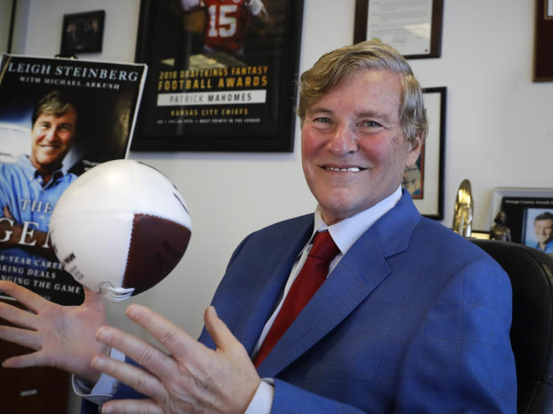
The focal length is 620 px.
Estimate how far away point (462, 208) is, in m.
1.89
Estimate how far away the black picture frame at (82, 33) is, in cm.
297.7
